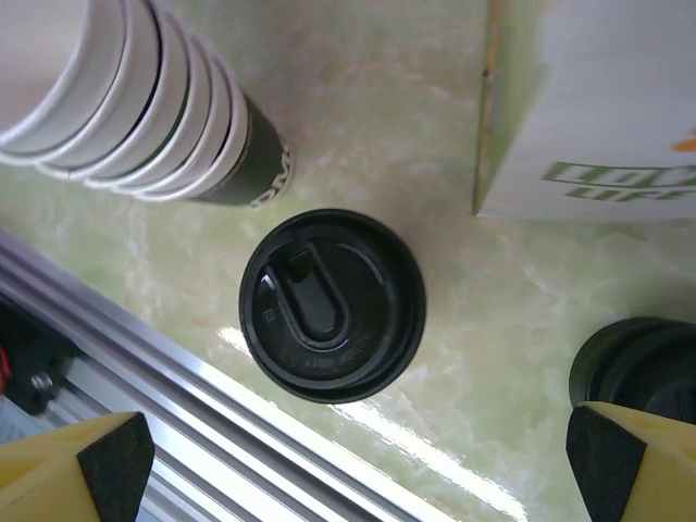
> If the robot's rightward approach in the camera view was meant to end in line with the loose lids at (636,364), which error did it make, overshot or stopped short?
stopped short
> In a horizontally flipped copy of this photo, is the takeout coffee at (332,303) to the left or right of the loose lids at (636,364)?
right
